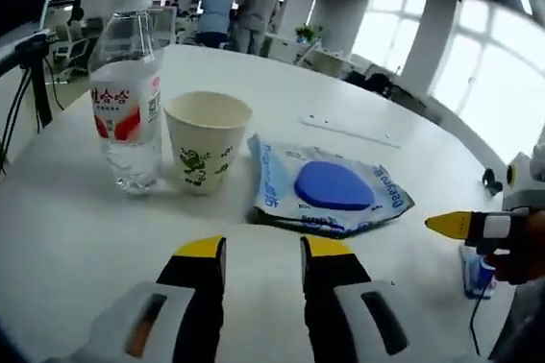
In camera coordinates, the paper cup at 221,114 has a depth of 0.19 m.
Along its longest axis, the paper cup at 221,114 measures 0.09 m.
